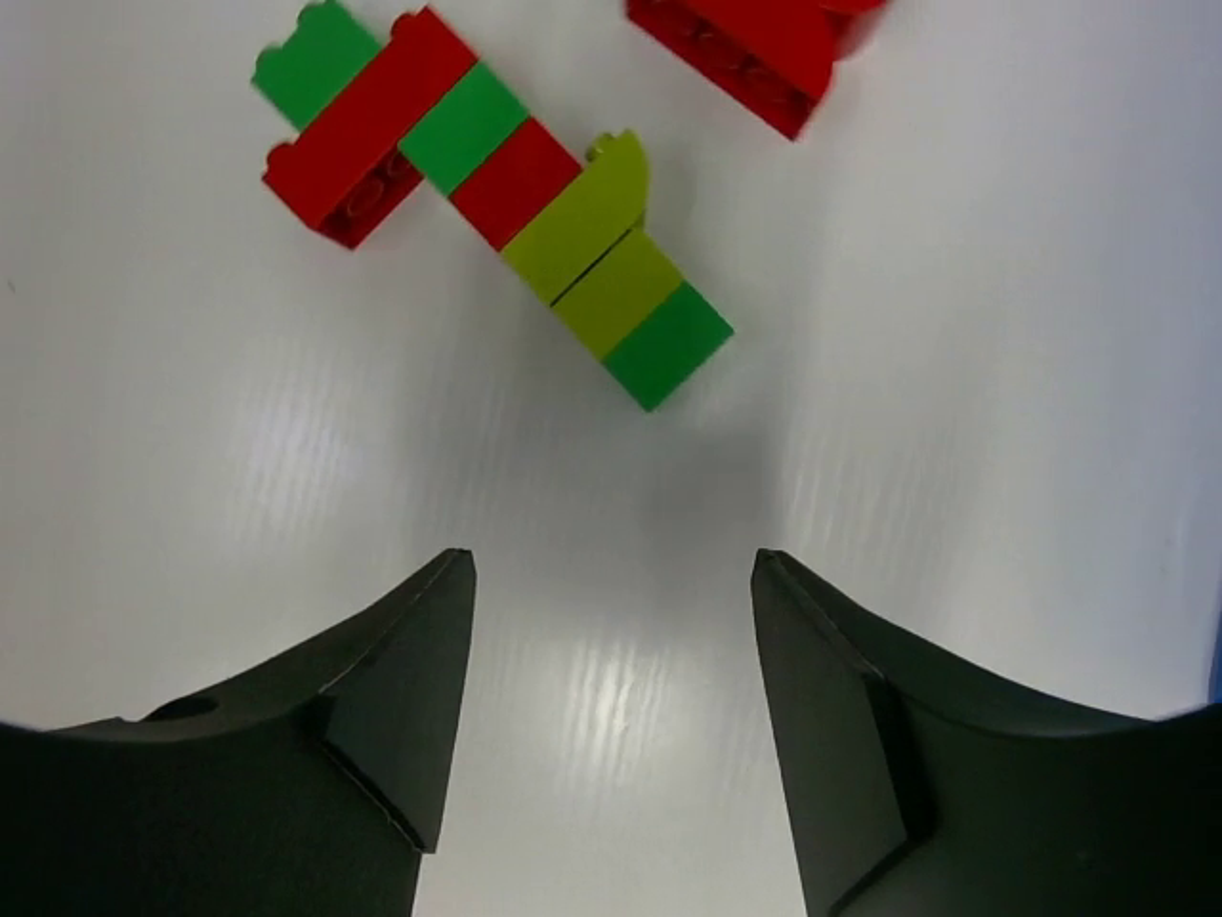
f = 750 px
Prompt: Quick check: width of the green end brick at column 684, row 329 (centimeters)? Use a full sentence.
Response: The breadth of the green end brick at column 684, row 329 is about 1.8 centimeters.

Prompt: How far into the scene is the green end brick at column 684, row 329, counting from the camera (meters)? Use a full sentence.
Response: The depth of the green end brick at column 684, row 329 is 0.198 meters.

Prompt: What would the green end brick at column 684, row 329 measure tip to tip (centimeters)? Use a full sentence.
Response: From one end to the other, the green end brick at column 684, row 329 is roughly 3.0 centimeters.

